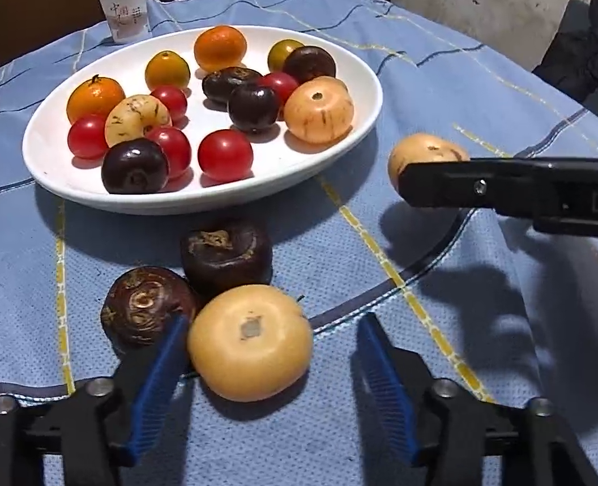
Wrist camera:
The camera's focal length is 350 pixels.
Looking from the camera, how much further away is the paper cup near 123,11 than the spot at pixel 348,296?
Answer:
19.3 centimeters.
Looking from the camera, how much further away is the spot at pixel 261,446 than the spot at pixel 108,435?
Answer:
5.3 centimeters.
Looking from the camera, how much further away is the spot at pixel 205,115 than the spot at pixel 336,229?
Answer:
5.3 centimeters.
Depth to the spot at pixel 190,473, please.
Answer:
10.3 centimeters.
Guess how far the spot at pixel 169,331 is from the lens.
Answer:
10.6 centimeters.
how far the paper cup near 123,11 from the spot at pixel 261,446
Answer:
50.3 centimeters.
